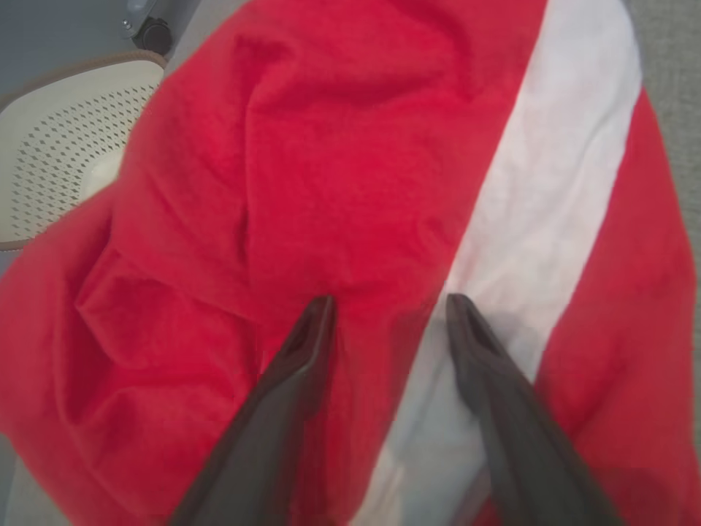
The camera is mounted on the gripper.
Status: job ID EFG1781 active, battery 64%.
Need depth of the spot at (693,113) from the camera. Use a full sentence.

The camera is separated from the spot at (693,113) by 0.106 m.

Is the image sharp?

No, the image looks soft and slightly hazy, especially around the gripper fingers.

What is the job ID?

The job ID is EFG1781.

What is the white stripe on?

The white stripe is on the red cloth.

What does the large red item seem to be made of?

Soft fabric

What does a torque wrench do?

It tightens a fastener to a chosen torque.

